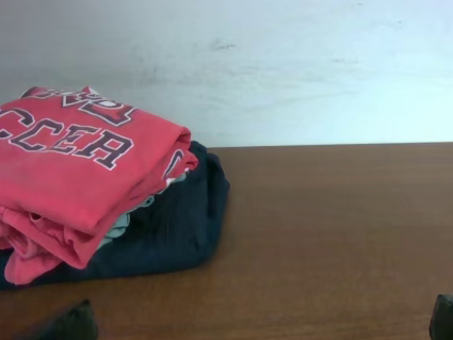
Query: left or right of the jaws: the navy garment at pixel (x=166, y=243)
Result: Left
Query: The red fabric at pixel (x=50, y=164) sits on which side of the fingers, left or right?
Result: Left
Query: How much more forward travel do the fingers need to be level with the navy garment? Say it as you would aloud.
Result: Twenty-one centimetres
